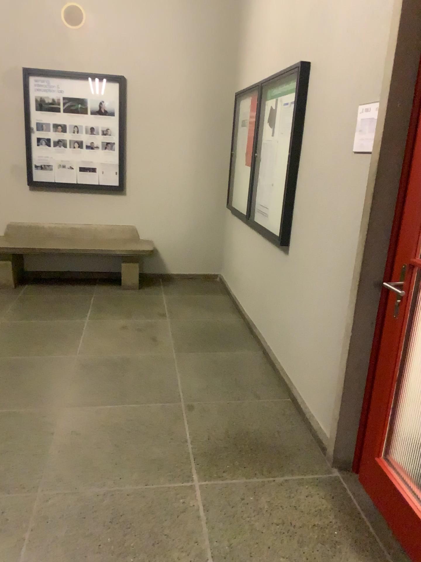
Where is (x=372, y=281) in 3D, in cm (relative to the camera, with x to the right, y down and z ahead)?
(71, 3, 202)

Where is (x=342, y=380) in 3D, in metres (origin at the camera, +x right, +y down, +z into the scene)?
(0.62, 0.49, 2.16)

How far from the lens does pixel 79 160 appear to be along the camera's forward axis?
15.8ft

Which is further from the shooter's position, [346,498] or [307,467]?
[307,467]

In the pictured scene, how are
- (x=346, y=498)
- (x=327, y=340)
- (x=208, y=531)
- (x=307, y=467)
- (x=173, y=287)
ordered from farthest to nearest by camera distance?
(x=173, y=287) > (x=327, y=340) > (x=307, y=467) > (x=346, y=498) > (x=208, y=531)

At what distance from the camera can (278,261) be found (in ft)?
10.8

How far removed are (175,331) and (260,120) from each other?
6.11 feet

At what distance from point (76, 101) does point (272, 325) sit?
308 cm

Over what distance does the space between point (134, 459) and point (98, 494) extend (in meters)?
0.27

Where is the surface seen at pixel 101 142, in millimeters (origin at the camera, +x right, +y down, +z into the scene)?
(-1126, -1366, 4797)

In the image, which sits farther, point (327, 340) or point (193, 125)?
point (193, 125)

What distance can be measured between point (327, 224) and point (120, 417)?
5.10 ft

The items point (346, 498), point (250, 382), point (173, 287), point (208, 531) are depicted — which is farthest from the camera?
point (173, 287)

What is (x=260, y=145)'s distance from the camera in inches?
150

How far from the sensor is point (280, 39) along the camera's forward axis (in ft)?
10.9

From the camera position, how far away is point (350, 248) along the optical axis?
86.1 inches

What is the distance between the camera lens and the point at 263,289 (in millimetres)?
3650

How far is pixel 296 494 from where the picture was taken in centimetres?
208

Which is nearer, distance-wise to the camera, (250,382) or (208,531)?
(208,531)

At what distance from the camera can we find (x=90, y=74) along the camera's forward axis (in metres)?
4.65

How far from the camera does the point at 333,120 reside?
2424 millimetres

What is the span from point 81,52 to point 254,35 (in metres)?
1.78

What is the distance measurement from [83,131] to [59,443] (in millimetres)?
3402
